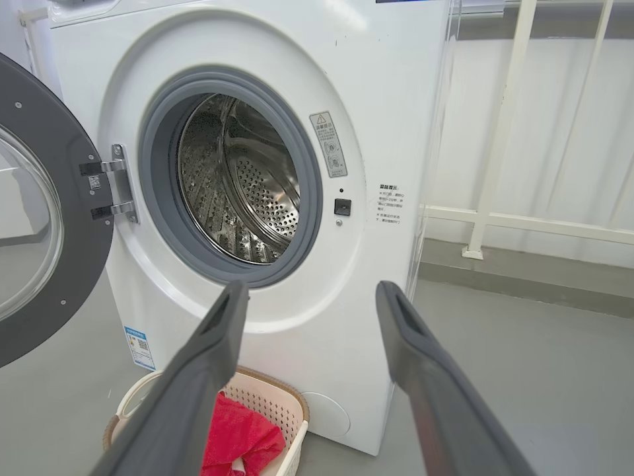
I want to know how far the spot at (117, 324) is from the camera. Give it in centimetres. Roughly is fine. 94
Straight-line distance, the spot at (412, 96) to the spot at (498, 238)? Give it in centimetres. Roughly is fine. 116
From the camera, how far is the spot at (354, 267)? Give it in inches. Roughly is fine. 17
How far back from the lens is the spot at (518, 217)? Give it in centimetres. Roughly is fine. 119
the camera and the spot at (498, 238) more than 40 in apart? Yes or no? Yes.
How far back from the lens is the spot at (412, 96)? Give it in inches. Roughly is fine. 14
